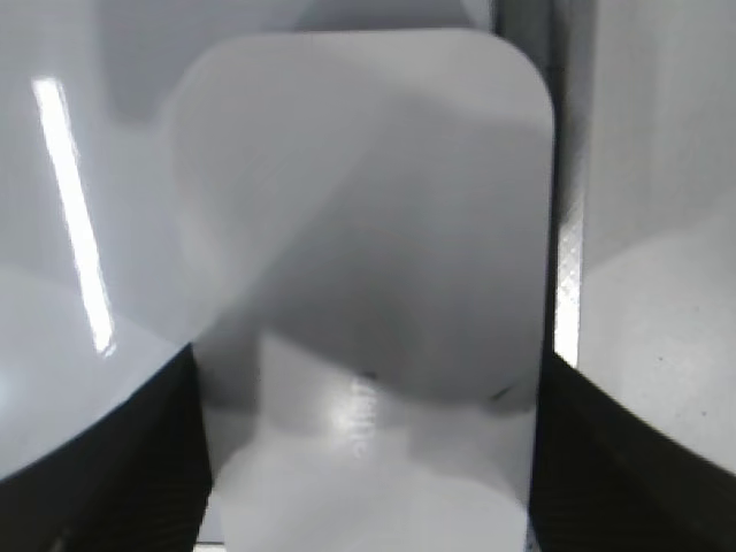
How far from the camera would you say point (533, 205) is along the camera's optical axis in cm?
9.1

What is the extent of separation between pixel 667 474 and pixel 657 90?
8.3 cm

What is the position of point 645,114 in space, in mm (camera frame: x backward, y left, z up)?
(-122, -59, 30)

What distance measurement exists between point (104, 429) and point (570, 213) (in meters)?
0.104

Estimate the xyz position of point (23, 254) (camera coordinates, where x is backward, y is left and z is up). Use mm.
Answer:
(-149, 91, 0)

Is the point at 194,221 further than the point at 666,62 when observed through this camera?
No

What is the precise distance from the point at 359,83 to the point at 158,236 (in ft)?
0.257

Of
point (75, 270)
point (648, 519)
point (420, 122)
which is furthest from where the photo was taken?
point (75, 270)

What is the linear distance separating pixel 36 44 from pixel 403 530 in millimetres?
132

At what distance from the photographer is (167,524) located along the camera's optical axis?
0.087 m

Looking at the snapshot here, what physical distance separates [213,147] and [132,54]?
0.054 metres

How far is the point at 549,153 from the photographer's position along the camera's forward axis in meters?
0.089

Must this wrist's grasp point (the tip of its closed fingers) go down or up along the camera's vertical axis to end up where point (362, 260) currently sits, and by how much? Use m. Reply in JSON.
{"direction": "up", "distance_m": 0.025}

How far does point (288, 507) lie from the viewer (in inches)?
4.28

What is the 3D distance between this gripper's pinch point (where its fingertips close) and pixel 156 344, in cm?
6.6

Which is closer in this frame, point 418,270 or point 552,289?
point 418,270

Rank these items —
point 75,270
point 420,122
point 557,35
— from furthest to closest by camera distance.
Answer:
point 75,270, point 557,35, point 420,122

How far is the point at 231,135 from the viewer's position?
0.297 ft

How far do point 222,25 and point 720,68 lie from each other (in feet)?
0.345

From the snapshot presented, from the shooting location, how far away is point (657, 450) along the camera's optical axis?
0.252 ft

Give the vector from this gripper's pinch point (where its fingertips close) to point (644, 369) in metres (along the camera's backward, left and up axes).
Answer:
(-0.023, -0.070, -0.004)

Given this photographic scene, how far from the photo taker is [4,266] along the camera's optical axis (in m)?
0.151

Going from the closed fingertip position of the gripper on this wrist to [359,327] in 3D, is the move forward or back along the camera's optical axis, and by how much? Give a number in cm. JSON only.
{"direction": "back", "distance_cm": 2.5}

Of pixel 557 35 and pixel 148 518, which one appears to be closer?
pixel 148 518

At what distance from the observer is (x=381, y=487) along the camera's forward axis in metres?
0.106

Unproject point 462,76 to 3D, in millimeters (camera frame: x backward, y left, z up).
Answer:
(-87, -14, 27)

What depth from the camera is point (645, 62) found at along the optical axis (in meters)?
0.119
